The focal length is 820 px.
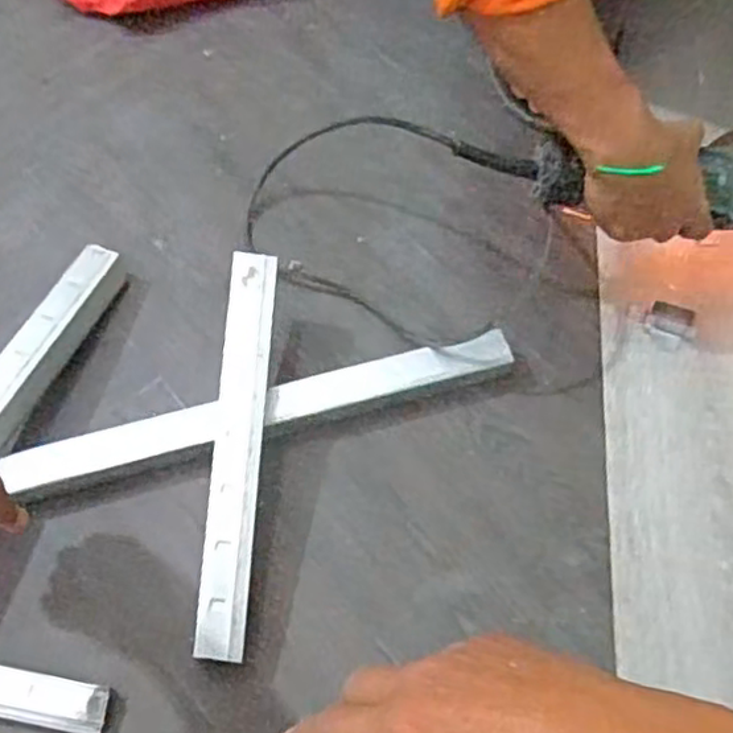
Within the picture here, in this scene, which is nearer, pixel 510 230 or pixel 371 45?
pixel 510 230

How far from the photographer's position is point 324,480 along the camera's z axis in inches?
29.66

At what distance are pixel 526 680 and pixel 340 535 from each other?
1.423 feet

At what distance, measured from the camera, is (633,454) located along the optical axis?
31.17 inches

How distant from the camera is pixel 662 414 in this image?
810 millimetres

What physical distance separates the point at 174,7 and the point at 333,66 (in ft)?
0.697

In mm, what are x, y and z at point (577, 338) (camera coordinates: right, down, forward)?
(204, -26, 841)

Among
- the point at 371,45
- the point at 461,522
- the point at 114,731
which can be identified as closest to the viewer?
the point at 114,731

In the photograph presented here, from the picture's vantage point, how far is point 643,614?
727 mm

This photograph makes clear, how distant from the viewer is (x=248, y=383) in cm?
70.2

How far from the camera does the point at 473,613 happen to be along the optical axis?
711mm

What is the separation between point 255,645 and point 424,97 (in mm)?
632

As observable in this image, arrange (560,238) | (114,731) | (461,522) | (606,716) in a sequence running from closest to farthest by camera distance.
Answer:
(606,716) → (114,731) → (461,522) → (560,238)

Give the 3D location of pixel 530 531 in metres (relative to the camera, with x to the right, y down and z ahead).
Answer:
(0.144, 0.149, 0.756)

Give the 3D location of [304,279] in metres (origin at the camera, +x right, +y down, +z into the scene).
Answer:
(-0.066, -0.088, 0.843)

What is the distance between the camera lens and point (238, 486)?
2.220ft

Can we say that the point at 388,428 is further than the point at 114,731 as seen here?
Yes

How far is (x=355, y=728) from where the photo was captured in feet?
1.054

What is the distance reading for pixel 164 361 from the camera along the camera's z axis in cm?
78.9

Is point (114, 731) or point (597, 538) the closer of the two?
point (114, 731)

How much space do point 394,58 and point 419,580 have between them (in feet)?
1.977

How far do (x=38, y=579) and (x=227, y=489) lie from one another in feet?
0.641

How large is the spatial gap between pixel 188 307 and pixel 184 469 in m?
0.170
